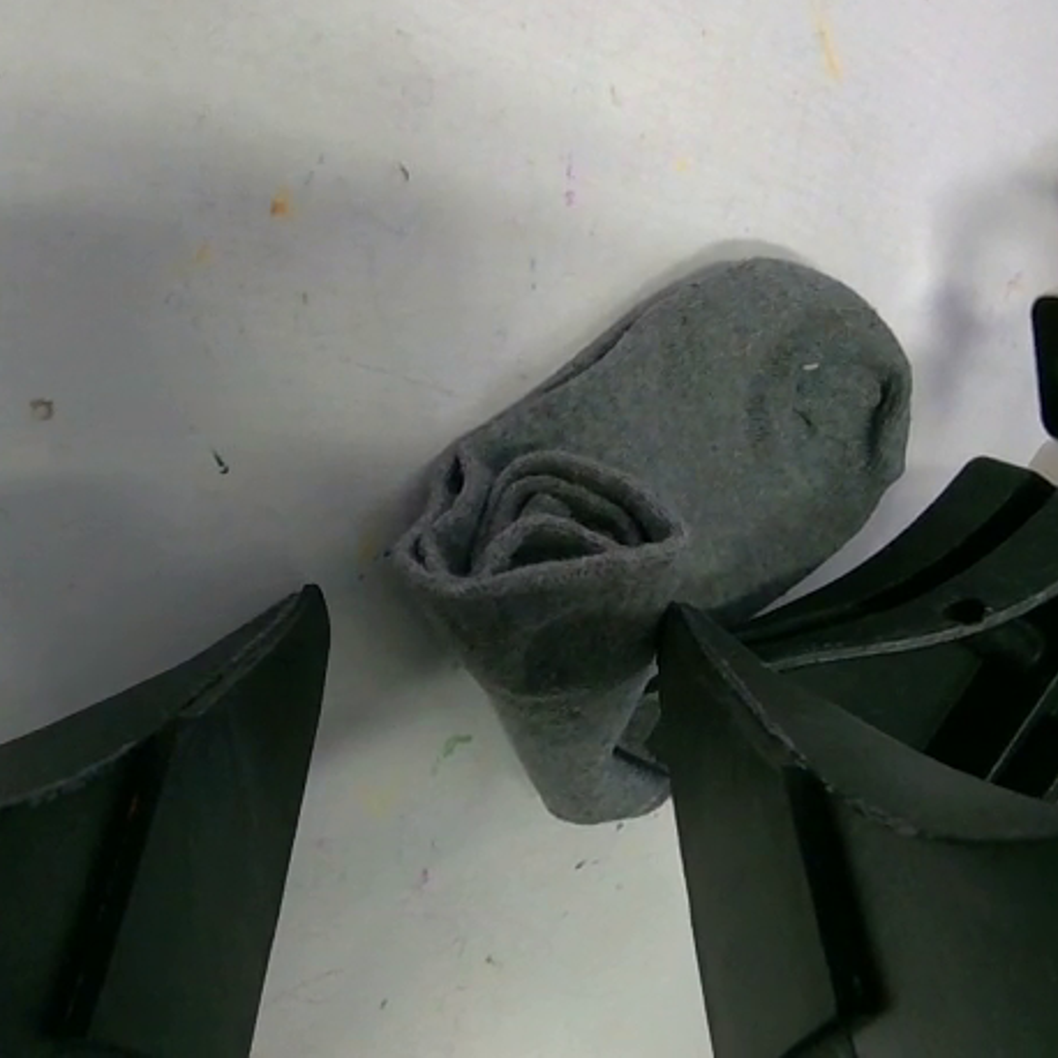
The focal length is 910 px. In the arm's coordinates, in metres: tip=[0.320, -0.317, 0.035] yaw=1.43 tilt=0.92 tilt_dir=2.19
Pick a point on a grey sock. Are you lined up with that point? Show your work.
Grey sock: at (701, 458)
Going straight down, the gripper lands at: (489, 616)
Gap right in the image ≈ 0.075 m
Gap up in the image ≈ 0.012 m
Image right, in the arm's axes = (cos(yaw), sin(yaw)) = (cos(1.43), sin(1.43)) = (0.140, 0.990)
Image up, in the arm's axes = (-sin(yaw), cos(yaw)) = (-0.990, 0.140)
Move = gap right × image right + gap up × image up = 0.075 × (0.140, 0.990) + 0.012 × (-0.990, 0.140) = (-0.001, 0.076) m
New position = tip + move = (0.320, -0.317) + (-0.001, 0.076) = (0.319, -0.241) m
Distance to move = √((-0.001)² + 0.076²) = 0.076 m
Lined up (within 0.02 m)? 0.076 ≥ 0.02, so no
